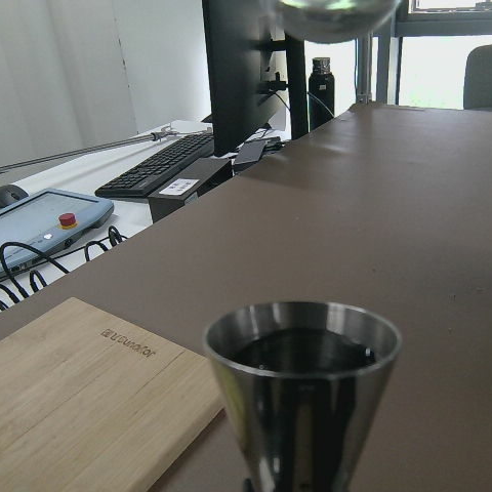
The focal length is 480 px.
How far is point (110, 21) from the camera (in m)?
2.073
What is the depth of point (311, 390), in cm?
9.9
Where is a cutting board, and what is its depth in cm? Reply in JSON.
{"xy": [87, 402], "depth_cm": 39.8}
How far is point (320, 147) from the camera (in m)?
0.994
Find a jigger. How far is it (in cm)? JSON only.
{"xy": [303, 392], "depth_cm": 9.9}
